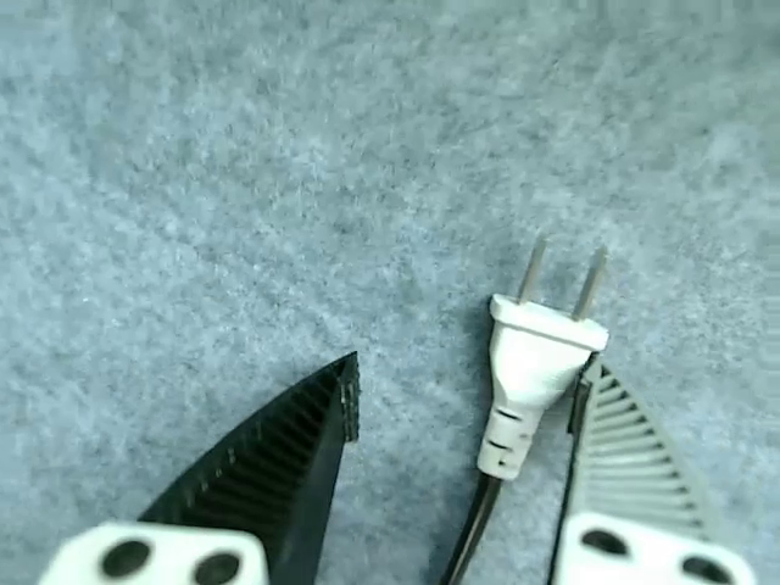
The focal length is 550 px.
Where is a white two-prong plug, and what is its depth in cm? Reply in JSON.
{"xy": [542, 344], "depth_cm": 11.5}
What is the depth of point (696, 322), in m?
0.12
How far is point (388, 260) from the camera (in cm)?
12.4
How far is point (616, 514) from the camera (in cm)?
7.9
